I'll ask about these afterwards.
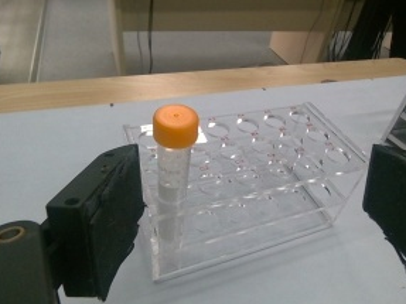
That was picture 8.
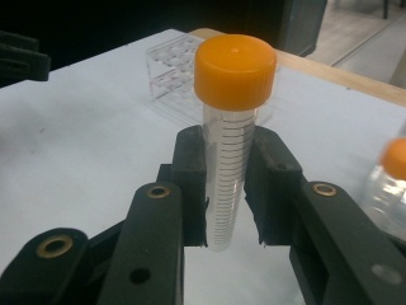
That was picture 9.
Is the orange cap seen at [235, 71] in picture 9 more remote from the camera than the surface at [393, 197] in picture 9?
Nope

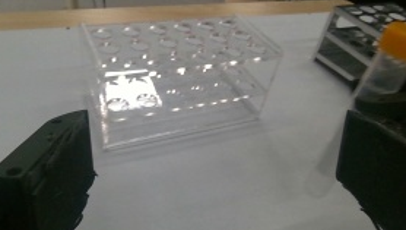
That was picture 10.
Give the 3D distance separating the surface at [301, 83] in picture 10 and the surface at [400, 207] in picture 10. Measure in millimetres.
314 millimeters

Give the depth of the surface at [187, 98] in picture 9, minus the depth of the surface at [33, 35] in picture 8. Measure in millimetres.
-1787 millimeters

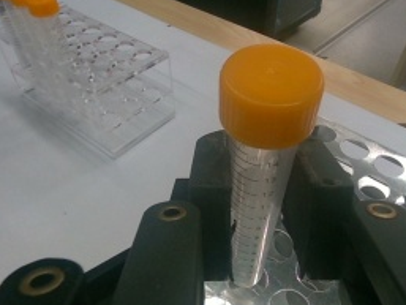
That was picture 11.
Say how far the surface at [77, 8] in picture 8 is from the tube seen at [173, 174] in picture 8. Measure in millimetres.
2984 millimeters

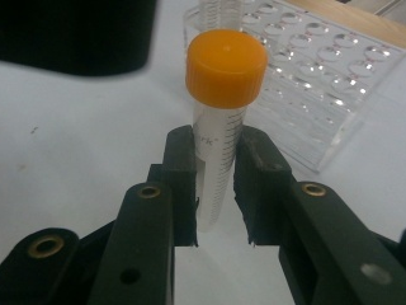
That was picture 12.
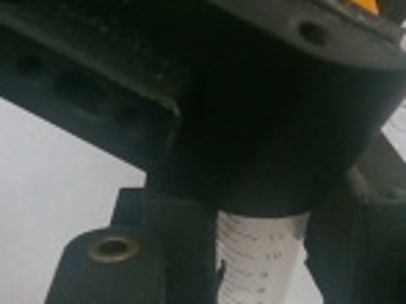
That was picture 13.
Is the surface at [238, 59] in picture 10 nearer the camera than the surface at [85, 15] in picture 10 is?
Yep

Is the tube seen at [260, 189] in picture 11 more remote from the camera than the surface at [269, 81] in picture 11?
Yep

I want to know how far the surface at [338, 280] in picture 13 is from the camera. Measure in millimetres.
95 millimeters

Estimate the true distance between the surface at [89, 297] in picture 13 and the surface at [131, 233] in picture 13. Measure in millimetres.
14 millimeters

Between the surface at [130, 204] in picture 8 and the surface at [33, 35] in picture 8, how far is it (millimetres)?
2474 millimeters

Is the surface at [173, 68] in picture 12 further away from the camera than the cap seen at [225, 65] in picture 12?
Yep

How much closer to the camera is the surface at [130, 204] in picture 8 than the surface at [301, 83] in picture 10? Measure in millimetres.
292 millimeters

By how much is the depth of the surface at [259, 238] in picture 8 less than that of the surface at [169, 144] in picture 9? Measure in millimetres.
101 millimeters

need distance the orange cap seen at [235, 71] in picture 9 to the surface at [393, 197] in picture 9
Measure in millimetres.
136 millimeters

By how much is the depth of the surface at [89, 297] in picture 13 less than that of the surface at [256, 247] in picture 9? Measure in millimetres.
161 millimeters

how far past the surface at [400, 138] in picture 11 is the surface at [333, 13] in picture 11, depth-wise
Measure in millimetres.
1833 millimeters

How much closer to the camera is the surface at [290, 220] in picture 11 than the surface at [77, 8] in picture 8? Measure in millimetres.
2570 millimeters

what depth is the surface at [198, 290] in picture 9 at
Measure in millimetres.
208 millimeters

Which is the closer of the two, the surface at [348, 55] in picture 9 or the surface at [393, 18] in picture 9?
The surface at [348, 55] in picture 9

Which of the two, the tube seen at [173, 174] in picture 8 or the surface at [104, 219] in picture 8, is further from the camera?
The tube seen at [173, 174] in picture 8

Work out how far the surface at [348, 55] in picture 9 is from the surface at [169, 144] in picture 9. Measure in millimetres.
2287 millimeters

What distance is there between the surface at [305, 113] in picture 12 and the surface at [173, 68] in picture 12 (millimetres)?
161 millimeters

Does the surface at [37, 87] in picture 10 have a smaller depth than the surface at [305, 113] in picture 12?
Nope

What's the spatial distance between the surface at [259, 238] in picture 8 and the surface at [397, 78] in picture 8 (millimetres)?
425 millimeters

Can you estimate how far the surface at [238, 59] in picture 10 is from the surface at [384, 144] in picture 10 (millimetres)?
180 millimeters

